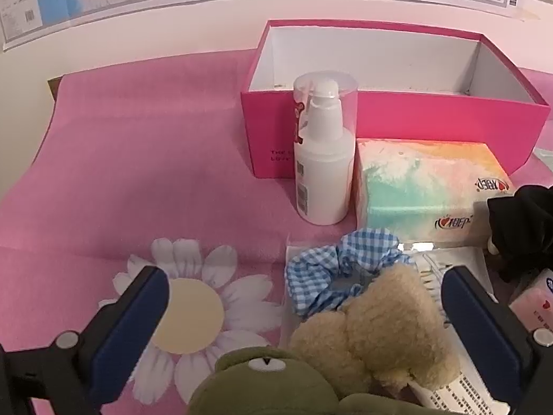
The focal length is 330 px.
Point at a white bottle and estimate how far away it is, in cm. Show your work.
Location: (324, 149)
Opposite edges: (294, 147), (354, 153)
Span in pixels = √((354 - 294)² + (153 - 147)²) = 60 px
Real span ≈ 4.2 cm
Depth = focal length × real span / span in pixels = 330 × 4.2 / 60 = 23.1 cm
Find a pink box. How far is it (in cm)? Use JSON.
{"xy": [427, 82], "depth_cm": 40.9}
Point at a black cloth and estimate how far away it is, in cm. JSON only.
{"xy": [539, 228], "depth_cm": 16.0}
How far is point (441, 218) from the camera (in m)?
0.207
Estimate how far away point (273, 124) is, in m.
0.264
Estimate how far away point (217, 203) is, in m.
0.281
